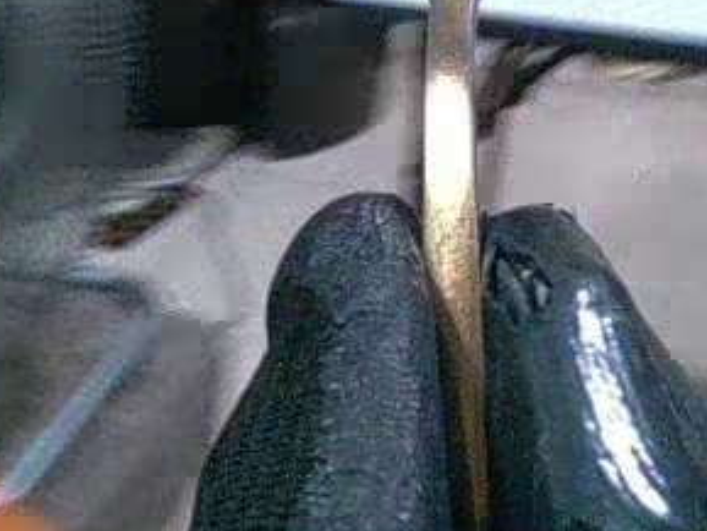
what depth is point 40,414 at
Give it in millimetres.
706 millimetres
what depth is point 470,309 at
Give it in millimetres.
83 millimetres
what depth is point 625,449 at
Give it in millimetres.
62 millimetres
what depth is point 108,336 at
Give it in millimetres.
773 millimetres
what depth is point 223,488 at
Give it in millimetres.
66 millimetres
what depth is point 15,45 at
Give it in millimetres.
577 millimetres
